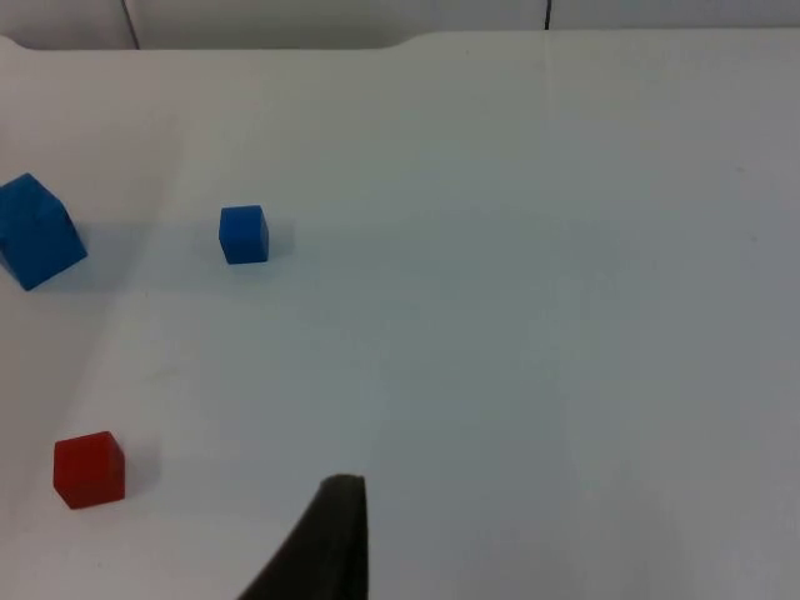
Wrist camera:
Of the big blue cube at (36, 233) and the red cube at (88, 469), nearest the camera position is the red cube.
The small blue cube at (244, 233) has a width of 3.4 centimetres.
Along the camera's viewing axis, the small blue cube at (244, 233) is 52.5 centimetres out.
